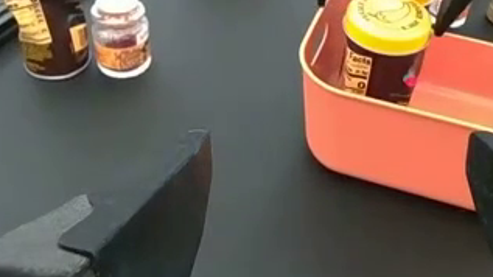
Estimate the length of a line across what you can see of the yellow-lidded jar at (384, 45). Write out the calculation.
Physical span ≈ 4.4 cm
Opposite edges: (346, 35), (422, 55)
Span in pixels = √((422 − 346)² + (55 − 35)²) = 79 px
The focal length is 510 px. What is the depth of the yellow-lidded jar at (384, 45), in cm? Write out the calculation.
Distance = focal length × physical span ÷ span in pixels = 510 × 4.4 ÷ 79 = 28.4 cm
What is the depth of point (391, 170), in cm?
30.4
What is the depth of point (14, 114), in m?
0.35
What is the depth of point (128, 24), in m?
0.37
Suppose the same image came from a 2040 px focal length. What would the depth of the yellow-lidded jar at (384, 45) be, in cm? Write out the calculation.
Distance = focal length × physical span ÷ span in pixels = 2040 × 4.4 ÷ 79 = 113.6 cm
